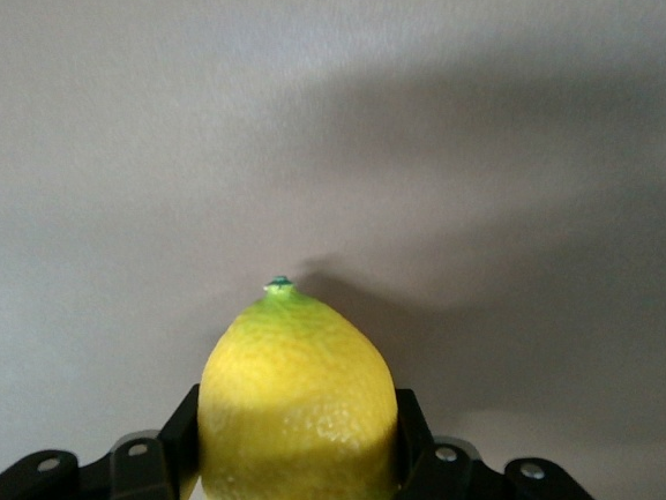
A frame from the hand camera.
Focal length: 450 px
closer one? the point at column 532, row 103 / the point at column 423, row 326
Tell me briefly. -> Closer: the point at column 532, row 103
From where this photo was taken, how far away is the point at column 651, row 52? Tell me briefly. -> I'd say 4.7 in.
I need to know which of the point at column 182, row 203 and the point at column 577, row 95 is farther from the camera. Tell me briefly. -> The point at column 182, row 203 is the more distant one.
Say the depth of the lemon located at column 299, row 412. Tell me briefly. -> 4.6 in from the camera.
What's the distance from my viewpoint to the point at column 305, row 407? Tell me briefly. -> Somewhere near 4.6 in.
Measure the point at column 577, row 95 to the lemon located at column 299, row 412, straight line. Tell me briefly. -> It comes to 4.6 in.
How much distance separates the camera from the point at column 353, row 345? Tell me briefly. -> Roughly 5.3 in from the viewpoint.
